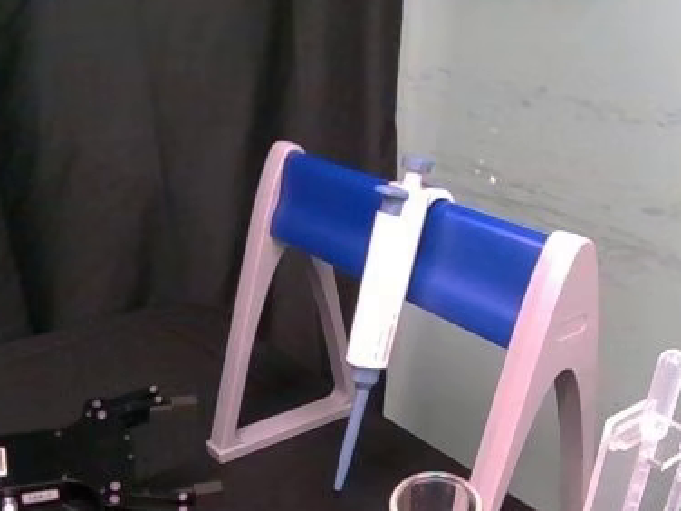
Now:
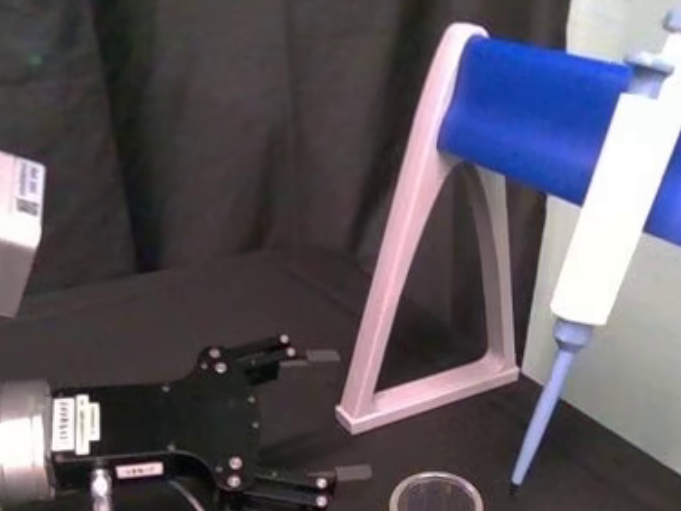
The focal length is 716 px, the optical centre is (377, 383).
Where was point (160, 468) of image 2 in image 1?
[56, 494]
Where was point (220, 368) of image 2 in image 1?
[101, 415]
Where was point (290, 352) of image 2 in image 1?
[158, 399]
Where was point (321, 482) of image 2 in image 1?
[182, 496]
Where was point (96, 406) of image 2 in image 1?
[3, 450]
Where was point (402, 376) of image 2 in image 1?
[262, 413]
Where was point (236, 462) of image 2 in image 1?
[116, 485]
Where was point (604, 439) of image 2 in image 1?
[426, 454]
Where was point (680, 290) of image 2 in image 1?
hidden
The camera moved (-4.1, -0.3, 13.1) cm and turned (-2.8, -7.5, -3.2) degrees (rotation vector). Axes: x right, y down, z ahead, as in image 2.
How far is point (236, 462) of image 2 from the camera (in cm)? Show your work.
Same point in image 1: (116, 485)
Lens distortion: small
Without the rotation = (116, 485) rotated by (2.8, 7.5, 3.2) degrees = (215, 435)
Shift in y = 435 - 462 = -27 px
Pixels from centre = 435 - 383 = 52 px
Depth = (focal length · move down - pixels from centre · move ahead) / shift = (716 · (-0.3) - 52 · 13.1) / (-27) = (-214.8 - 681.2) / (-27) = -896 / (-27) = 33.2 cm
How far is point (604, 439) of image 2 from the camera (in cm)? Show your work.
Same point in image 1: (426, 454)
Lens distortion: small
Without the rotation = (426, 454) rotated by (2.8, 7.5, 3.2) degrees = (518, 425)
Shift in x = 518 - 604 = -86 px
Pixels from centre = 518 - 377 = 141 px
Depth = (focal length · move right - pixels from centre · move ahead) / shift = (716 · (-4.1) - 141 · 13.1) / (-86) = (-2935.6 - 1847.1) / (-86) = -4782.7 / (-86) = 55.6 cm
